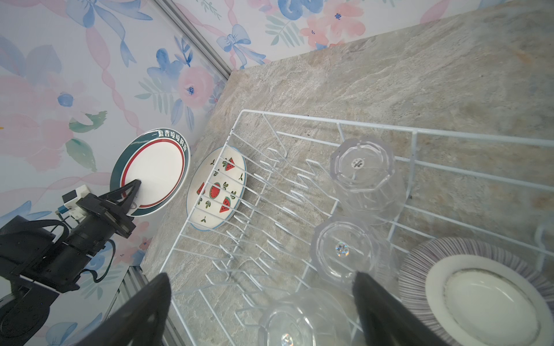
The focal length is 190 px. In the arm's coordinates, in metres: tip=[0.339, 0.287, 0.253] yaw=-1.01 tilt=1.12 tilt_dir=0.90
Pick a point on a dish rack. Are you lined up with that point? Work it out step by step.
Dish rack: at (233, 267)
Where the gripper would land if lowered vertically: (336, 290)
Error right in the image ≈ -0.231 m
Error up in the image ≈ 0.049 m
Image right, in the arm's axes = (cos(yaw), sin(yaw)) = (cos(-1.01), sin(-1.01)) = (0.532, -0.847)
Image up, in the arm's axes = (-sin(yaw), cos(yaw)) = (0.847, 0.532)
Move = error right × image right + error up × image up = -0.231 × (0.532, -0.847) + 0.049 × (0.847, 0.532) = (-0.081, 0.222) m
Goal = tip + move = (0.339, 0.287) + (-0.081, 0.222) = (0.258, 0.509) m
Distance to move = √((-0.081)² + 0.222²) = 0.236 m
Lined up (within 0.02 m)? 0.236 ≥ 0.02, so no
